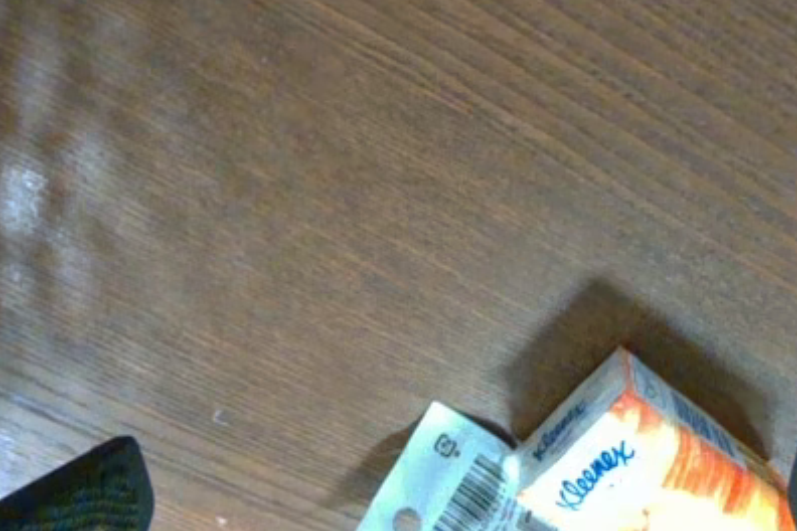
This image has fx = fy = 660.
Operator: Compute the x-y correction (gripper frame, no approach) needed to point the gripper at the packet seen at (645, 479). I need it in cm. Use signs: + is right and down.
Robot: [+5.0, +7.4]
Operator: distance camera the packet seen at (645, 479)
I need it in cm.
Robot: 18.9
